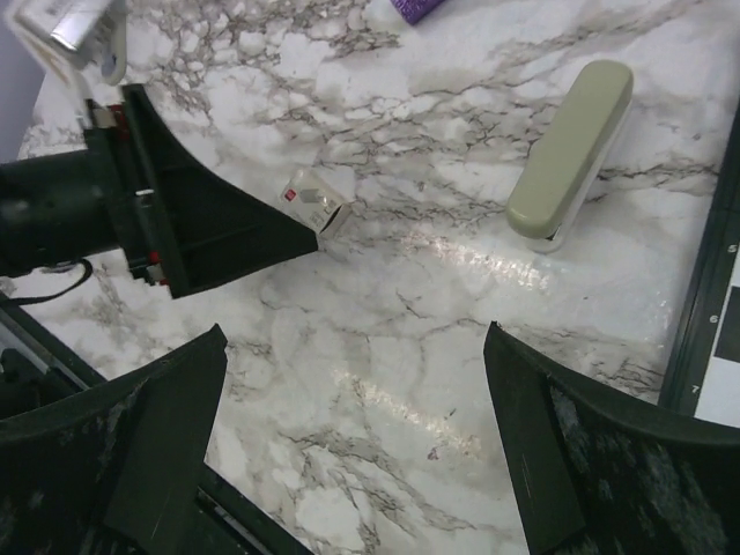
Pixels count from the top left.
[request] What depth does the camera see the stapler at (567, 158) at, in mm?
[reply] 236 mm
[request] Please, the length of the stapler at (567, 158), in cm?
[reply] 10.5 cm
